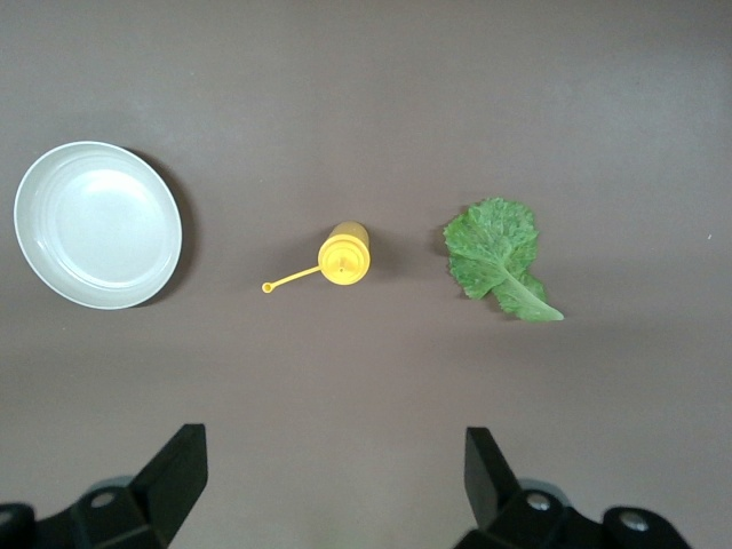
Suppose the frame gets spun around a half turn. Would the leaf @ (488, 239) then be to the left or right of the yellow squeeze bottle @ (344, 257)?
left
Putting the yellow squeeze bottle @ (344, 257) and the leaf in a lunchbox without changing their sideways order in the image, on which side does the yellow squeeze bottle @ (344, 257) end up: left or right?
left
